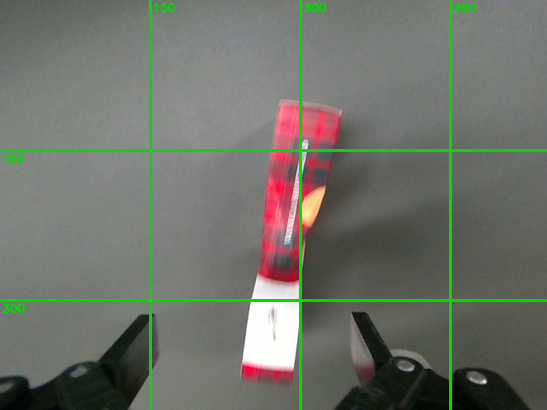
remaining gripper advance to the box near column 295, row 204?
0.063 m.
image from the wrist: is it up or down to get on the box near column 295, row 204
Up.
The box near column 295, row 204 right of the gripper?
Yes.
